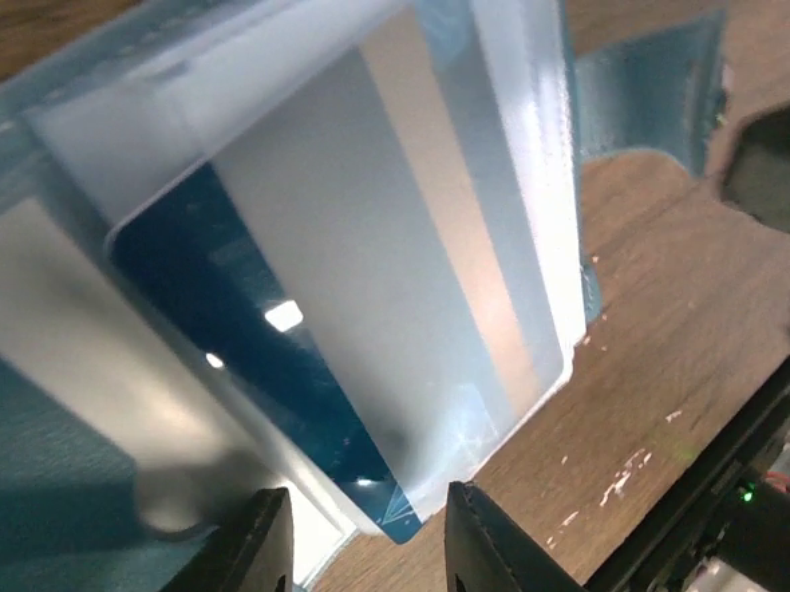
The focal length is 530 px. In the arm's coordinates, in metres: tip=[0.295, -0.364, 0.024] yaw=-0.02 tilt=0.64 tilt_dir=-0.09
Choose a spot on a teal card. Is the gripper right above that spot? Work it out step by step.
Teal card: at (335, 308)
Going straight down, the gripper lands at: (346, 493)
Offset right in the picture ≈ -0.001 m
Offset up in the picture ≈ 0.039 m
Picture right, in the arm's axes = (cos(yaw), sin(yaw)) = (cos(-0.02), sin(-0.02)) = (1.000, -0.020)
Picture up, in the arm's axes = (-sin(yaw), cos(yaw)) = (0.020, 1.000)
Move = offset right · picture right + offset up · picture up = -0.001 · (1.000, -0.020) + 0.039 · (0.020, 1.000) = (0.000, 0.039) m
Target = tip + move = (0.295, -0.364) + (0.000, 0.039) = (0.295, -0.325) m
Length of the move = √(0.000² + 0.039²) = 0.039 m
Lined up (within 0.02 m)? 0.039 ≥ 0.02, so no
